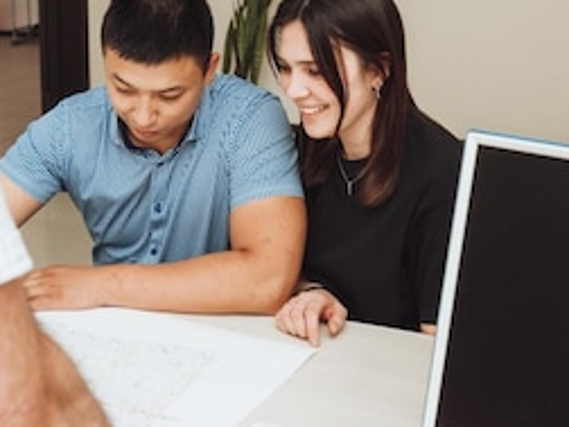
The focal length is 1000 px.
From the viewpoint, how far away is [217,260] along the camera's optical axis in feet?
5.74

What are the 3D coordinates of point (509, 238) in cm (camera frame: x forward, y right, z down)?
(101, 21, 2)

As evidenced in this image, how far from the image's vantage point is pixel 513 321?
101 cm

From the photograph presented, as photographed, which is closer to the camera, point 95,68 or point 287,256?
point 287,256

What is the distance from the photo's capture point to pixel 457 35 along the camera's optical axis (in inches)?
197

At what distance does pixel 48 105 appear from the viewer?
4732mm

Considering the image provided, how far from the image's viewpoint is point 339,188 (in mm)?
1984

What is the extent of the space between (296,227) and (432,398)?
0.80 m

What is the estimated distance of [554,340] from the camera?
3.24ft

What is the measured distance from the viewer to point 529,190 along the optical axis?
3.25 ft

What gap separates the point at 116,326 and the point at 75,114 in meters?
0.59

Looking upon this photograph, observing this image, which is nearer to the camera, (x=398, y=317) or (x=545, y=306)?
(x=545, y=306)

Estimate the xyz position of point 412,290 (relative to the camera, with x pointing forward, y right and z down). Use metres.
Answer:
(1.98, 0.24, 0.14)

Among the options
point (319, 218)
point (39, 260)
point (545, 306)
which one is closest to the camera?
point (545, 306)

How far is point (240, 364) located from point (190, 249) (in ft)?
1.92

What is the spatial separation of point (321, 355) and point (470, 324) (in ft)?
1.75

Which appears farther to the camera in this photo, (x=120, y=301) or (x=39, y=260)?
(x=39, y=260)

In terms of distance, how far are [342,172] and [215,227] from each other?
283 mm

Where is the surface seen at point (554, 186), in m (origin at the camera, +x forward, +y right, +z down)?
(0.98, 0.25, -0.03)

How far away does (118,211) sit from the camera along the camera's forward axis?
2048mm

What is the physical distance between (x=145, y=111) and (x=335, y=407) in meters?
0.77

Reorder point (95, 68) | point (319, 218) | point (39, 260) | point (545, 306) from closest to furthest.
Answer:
point (545, 306), point (319, 218), point (39, 260), point (95, 68)

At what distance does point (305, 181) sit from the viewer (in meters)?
2.01
